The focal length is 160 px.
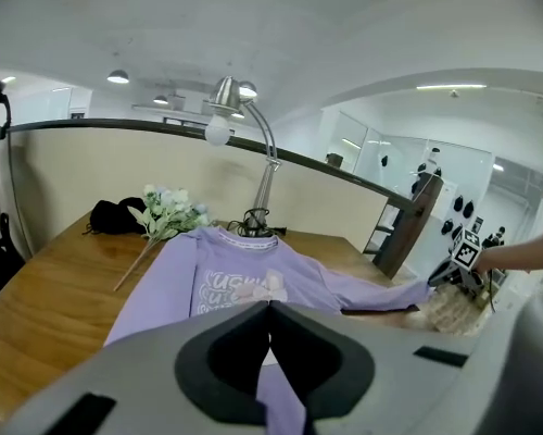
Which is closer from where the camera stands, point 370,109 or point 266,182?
point 266,182

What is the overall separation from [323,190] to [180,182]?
0.507 meters

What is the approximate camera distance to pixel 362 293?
0.367m

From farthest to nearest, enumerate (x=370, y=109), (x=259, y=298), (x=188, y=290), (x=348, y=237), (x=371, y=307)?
(x=370, y=109) > (x=348, y=237) > (x=371, y=307) > (x=259, y=298) > (x=188, y=290)

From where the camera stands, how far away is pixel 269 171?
40.9 centimetres

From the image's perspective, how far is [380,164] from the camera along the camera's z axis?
3353mm

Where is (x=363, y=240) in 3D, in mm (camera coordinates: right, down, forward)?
(484, 121, 799)

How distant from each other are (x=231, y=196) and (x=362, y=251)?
744 mm

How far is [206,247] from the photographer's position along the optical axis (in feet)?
1.176

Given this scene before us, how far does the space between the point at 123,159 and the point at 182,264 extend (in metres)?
0.418

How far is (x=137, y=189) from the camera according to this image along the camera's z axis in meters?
0.434

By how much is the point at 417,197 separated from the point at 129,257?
1619mm

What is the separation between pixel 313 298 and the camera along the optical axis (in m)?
0.317

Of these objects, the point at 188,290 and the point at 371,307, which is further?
the point at 371,307

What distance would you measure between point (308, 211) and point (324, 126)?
3090 millimetres

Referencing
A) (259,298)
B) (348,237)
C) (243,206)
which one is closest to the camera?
(259,298)

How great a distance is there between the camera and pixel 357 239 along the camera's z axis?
2.570ft

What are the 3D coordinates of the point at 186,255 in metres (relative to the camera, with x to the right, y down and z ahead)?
(-0.165, 0.072, 0.290)

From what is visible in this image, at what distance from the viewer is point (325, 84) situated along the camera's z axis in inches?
89.17

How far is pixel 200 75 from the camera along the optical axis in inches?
128.95

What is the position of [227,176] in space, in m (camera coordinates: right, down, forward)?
(-0.140, -0.132, 0.507)

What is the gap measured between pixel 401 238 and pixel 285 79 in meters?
4.074
